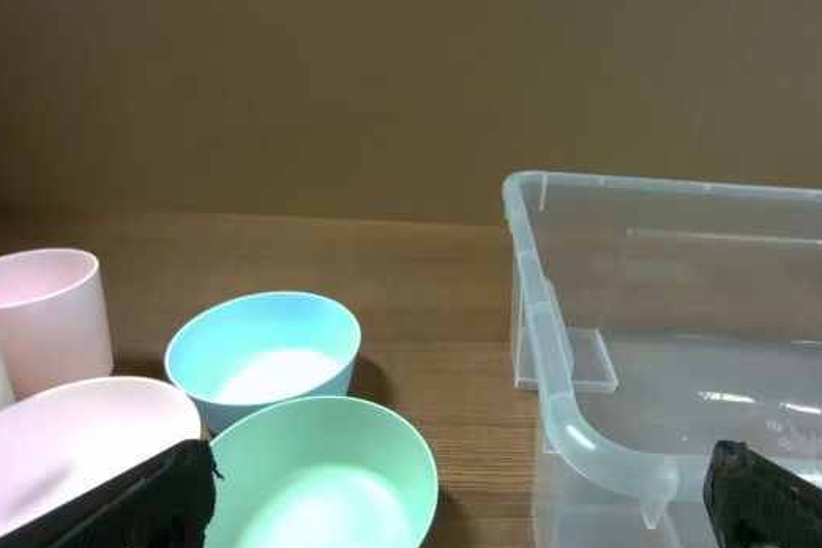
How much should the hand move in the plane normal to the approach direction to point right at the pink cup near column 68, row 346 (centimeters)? In gripper coordinates, pointing the fingers straight at the pink cup near column 68, row 346 calls for a shift of 24.3 cm to the left and 10.0 cm down.
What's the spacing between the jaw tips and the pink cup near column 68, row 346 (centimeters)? Approximately 32.6 cm.
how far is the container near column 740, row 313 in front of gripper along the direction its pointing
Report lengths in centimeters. About 29.6 cm, forward only.
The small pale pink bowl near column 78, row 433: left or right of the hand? For the small pale pink bowl near column 78, row 433, it's left.
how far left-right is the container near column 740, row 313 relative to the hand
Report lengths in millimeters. Around 228 mm to the right.
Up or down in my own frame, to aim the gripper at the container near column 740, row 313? In the gripper's frame, pointing straight at the container near column 740, row 313 requires the gripper to move down.
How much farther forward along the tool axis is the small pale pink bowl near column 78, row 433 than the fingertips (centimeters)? The small pale pink bowl near column 78, row 433 is 14.9 cm ahead.
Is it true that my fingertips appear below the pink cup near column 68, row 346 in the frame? Yes.
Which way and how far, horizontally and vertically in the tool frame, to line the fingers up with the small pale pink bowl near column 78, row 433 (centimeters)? To line the gripper up with the small pale pink bowl near column 78, row 433 in its own frame, it should move 21.8 cm to the left and 13.0 cm down.
